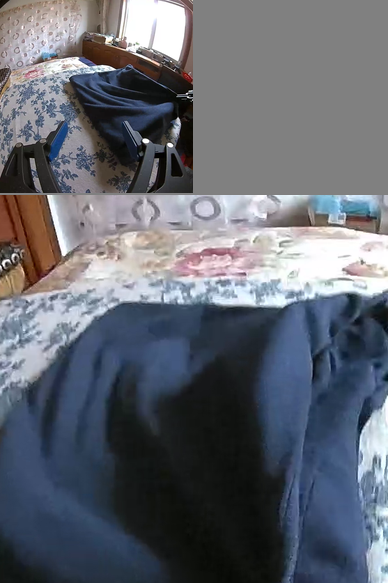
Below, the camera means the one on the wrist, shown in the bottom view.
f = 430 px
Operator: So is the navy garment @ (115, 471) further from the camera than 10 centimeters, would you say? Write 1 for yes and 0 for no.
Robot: 1
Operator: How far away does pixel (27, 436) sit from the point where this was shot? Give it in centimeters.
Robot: It's 26.6 centimeters away.
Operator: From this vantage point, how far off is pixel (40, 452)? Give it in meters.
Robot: The camera is 0.250 meters from pixel (40, 452).
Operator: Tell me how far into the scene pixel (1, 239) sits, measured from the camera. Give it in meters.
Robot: Maybe 1.309 meters.
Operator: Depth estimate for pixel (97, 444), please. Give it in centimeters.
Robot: Around 24.9 centimeters.
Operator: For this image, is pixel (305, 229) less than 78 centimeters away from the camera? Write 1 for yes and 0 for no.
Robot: 0
